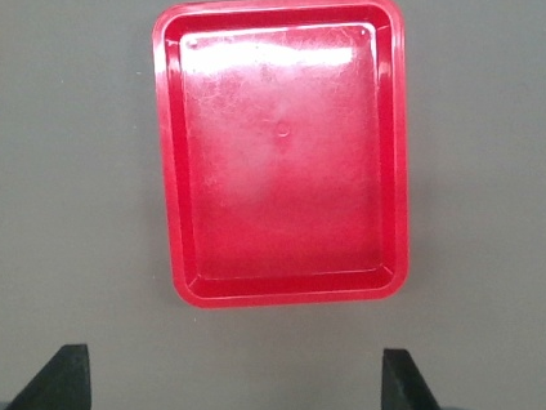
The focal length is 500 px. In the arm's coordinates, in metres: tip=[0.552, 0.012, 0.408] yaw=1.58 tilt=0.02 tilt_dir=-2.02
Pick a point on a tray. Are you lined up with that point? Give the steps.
Tray: pixel (280, 92)
Where the gripper would land: (265, 190)
Offset right in the picture ≈ 0.018 m
Offset up in the picture ≈ 0.111 m
Picture right, in the arm's axes = (cos(yaw), sin(yaw)) = (cos(1.58), sin(1.58)) = (-0.009, 1.000)
Picture up, in the arm's axes = (-sin(yaw), cos(yaw)) = (-1.000, -0.009)
Move = offset right * picture right + offset up * picture up = 0.018 * (-0.009, 1.000) + 0.111 * (-1.000, -0.009) = (-0.111, 0.017) m
Target = tip + move = (0.552, 0.012) + (-0.111, 0.017) = (0.441, 0.029) m
Distance to move = sqrt((-0.111)^2 + 0.017^2) = 0.112 m
Lined up (within 0.02 m)? 0.112 >= 0.02, so no
